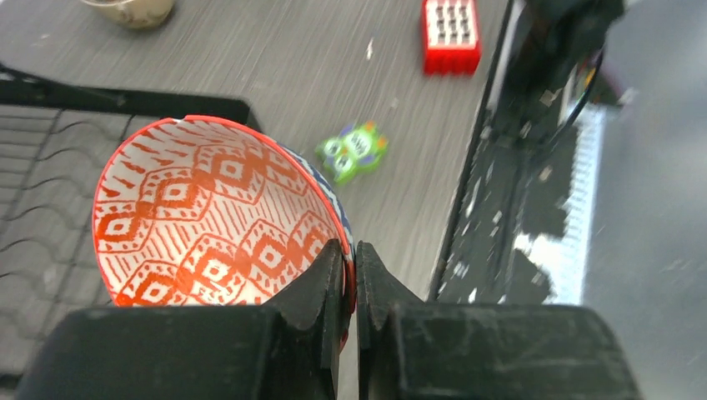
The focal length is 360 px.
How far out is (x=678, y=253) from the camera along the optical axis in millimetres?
351

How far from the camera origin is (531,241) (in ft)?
1.190

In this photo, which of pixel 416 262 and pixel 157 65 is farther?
pixel 157 65

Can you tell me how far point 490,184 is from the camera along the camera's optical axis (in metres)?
0.389

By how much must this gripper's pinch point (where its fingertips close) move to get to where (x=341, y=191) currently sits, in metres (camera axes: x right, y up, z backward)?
(-0.010, 0.030, -0.245)

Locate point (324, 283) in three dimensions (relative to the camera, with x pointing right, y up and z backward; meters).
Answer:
(-0.007, -0.021, -0.092)

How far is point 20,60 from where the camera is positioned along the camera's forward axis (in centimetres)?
48.1

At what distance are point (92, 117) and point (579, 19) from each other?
51.7 cm

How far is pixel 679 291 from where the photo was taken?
1.111ft

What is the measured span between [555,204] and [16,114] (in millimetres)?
635

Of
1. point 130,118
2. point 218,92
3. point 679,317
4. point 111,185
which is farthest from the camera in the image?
point 218,92

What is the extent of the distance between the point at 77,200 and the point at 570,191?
53.4cm

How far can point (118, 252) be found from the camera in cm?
16.2

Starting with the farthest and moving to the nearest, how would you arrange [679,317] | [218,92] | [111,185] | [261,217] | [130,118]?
1. [218,92]
2. [130,118]
3. [679,317]
4. [261,217]
5. [111,185]

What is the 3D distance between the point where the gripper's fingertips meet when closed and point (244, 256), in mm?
68

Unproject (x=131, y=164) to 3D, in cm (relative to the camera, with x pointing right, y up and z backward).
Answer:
(-9.2, 1.6, -14.8)

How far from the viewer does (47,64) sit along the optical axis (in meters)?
0.477

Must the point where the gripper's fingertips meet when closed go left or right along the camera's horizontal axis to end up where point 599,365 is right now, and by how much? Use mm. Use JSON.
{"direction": "right", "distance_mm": 24}

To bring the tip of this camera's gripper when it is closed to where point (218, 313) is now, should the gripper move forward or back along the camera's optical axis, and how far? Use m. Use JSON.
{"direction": "back", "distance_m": 0.116}

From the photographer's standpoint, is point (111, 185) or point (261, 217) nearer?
point (111, 185)

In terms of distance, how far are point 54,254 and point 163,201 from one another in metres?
0.310

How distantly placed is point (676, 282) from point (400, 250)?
26.4 centimetres

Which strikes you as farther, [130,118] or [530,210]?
[130,118]

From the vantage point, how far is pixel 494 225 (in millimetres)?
372

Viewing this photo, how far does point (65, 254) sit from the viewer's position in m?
0.374

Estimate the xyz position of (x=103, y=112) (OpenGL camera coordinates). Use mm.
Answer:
(-294, 105, -420)

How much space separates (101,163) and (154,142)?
1.088 ft
